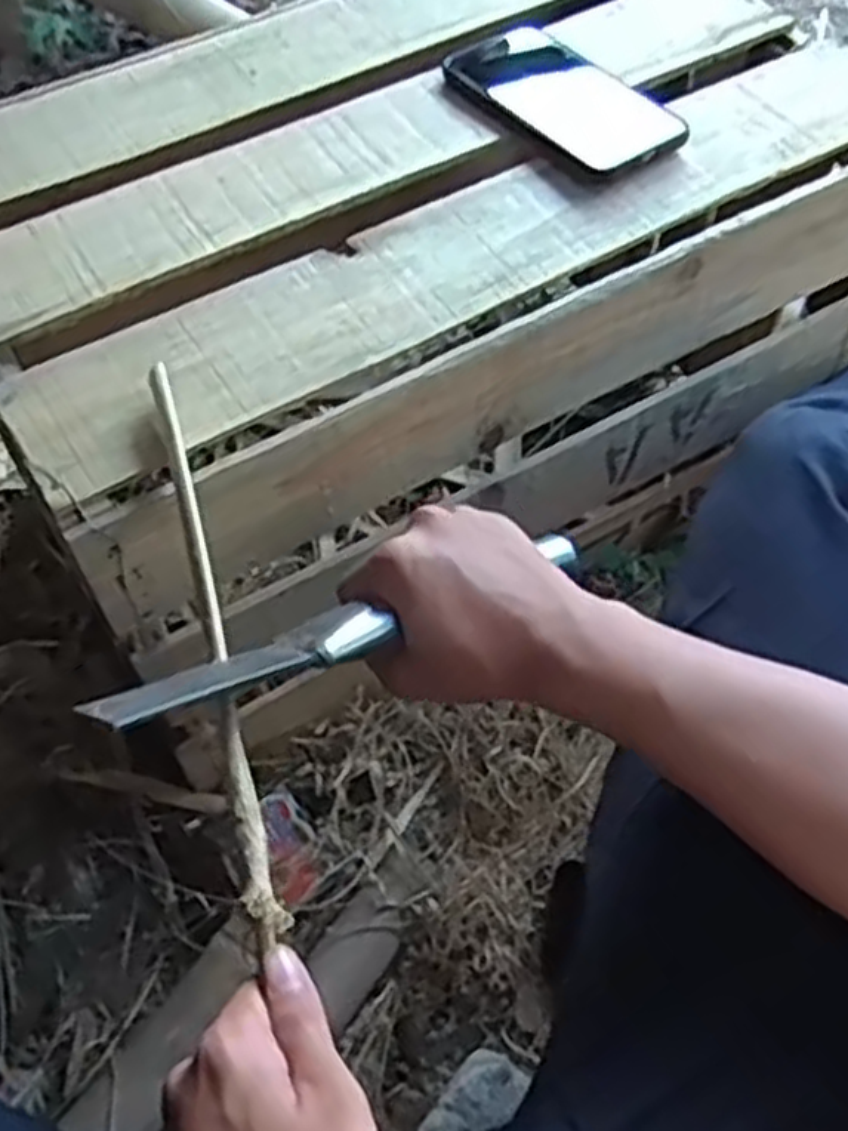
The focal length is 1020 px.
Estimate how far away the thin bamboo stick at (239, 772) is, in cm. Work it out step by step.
Edges: (151, 389), (277, 947)
Real size across the line of sight ≈ 25.0 cm
Size in the image = sqrt((277 - 151)^2 + (947 - 389)^2) = 572 px
Distance from the camera = focal length * real size / size in the image = 1020 * 25.0 / 572 = 44.6 cm
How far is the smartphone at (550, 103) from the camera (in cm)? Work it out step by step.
Edges: (468, 46), (653, 159)
Real size across the line of sight ≈ 13.7 cm
Size in the image = sqrt((653 - 468)^2 + (159 - 46)^2) = 217 px
Distance from the camera = focal length * real size / size in the image = 1020 * 13.7 / 217 = 64.4 cm
